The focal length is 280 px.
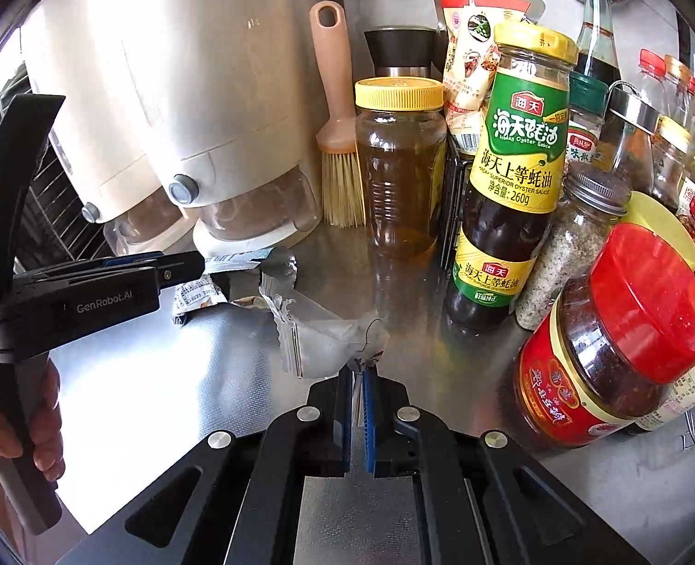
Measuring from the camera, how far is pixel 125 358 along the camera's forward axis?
0.651 ft

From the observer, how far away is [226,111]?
0.15 m

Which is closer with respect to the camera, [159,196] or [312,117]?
[312,117]

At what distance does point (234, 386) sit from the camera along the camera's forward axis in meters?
0.18

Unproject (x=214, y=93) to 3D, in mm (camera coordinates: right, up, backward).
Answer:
(-88, 124, -141)

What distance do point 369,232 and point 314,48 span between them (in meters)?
0.17

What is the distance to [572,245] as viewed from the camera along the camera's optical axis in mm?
115

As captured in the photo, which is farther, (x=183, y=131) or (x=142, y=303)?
(x=183, y=131)

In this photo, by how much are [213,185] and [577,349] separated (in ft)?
0.80

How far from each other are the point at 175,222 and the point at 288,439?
0.34m

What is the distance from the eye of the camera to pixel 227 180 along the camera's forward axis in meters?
0.19

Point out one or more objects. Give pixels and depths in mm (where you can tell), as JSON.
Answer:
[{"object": "oyster sauce bottle", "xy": [511, 180], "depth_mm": 104}, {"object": "pink-handled brush", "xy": [338, 139], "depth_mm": 212}, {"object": "red-lidded chilli jar", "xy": [617, 337]}, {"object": "clear plastic wrapper", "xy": [322, 333]}]

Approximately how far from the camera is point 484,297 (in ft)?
0.52

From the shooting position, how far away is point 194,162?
0.564ft

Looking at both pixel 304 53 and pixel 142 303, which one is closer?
pixel 142 303

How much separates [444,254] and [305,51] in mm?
202

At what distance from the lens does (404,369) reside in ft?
0.56

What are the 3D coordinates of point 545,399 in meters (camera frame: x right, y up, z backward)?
(0.096, -0.057, -0.105)
